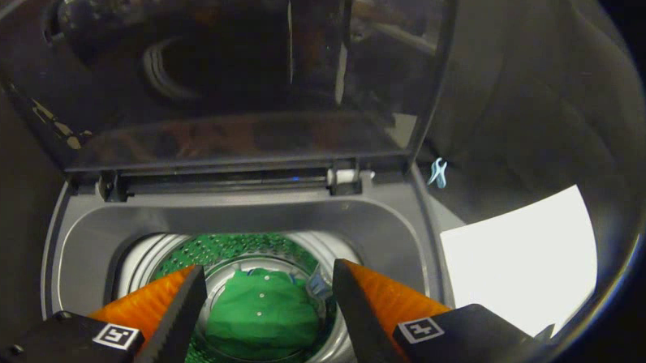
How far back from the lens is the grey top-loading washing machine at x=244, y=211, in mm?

202 mm

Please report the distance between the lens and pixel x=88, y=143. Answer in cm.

15.1 cm

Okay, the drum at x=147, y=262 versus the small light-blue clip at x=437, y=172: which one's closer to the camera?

the drum

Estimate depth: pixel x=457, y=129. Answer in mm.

803 mm

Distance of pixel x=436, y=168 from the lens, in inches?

36.9 in

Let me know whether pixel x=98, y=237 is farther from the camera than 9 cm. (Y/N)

Y

